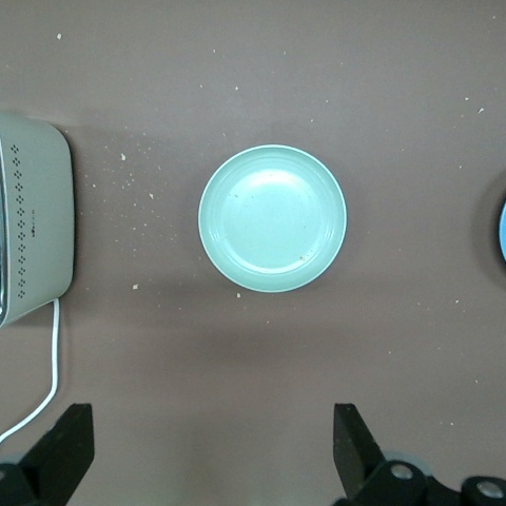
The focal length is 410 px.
Swinging the camera right or left would put the toaster farther from the centre of view. Which is it?
Answer: right
Should a rope on the toaster be pulled leftwards to centre it in the frame?
Answer: no
